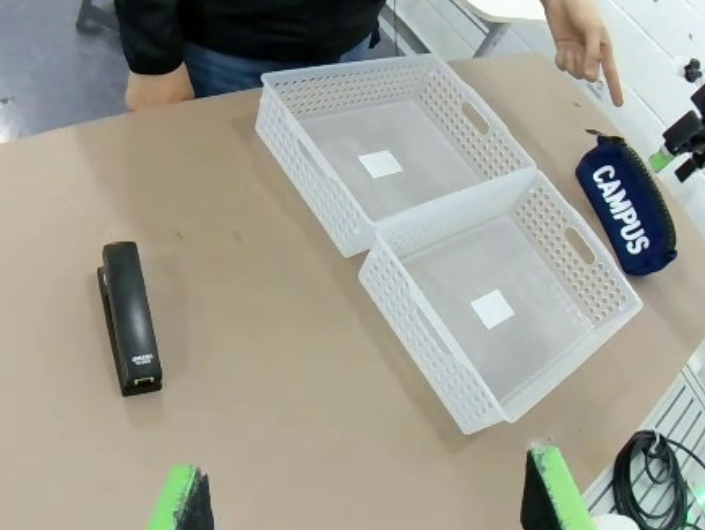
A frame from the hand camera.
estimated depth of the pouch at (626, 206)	77.4 cm
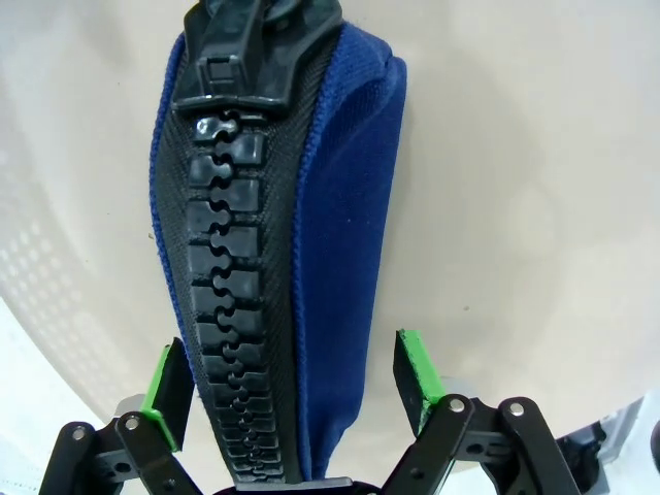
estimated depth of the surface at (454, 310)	18.8 cm
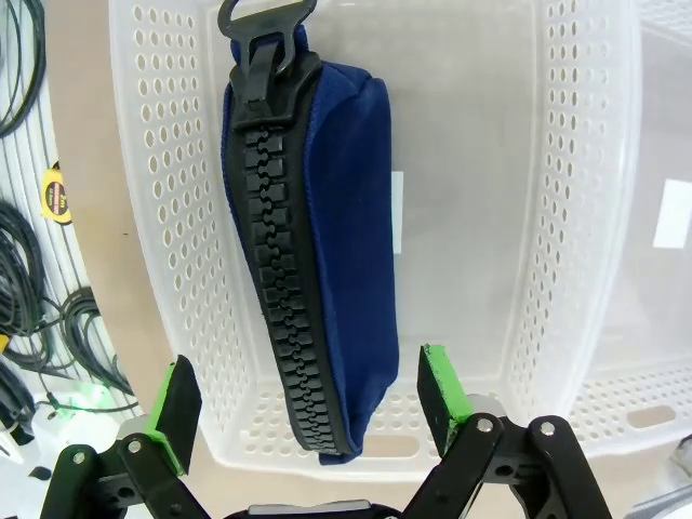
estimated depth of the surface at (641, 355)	21.0 cm
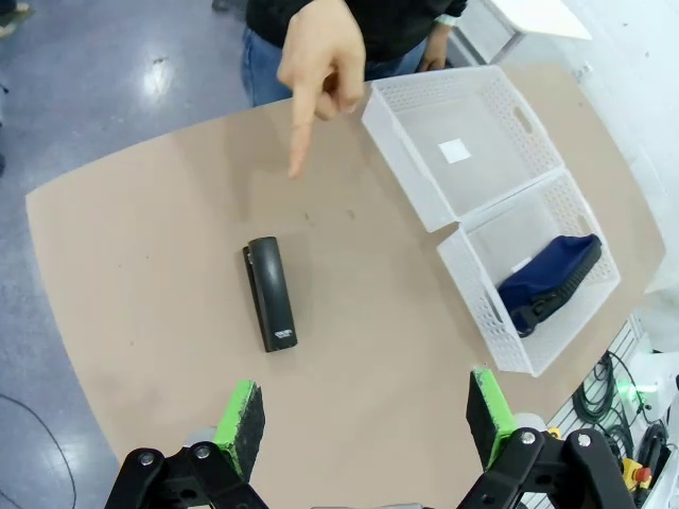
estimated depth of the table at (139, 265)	37.0 cm
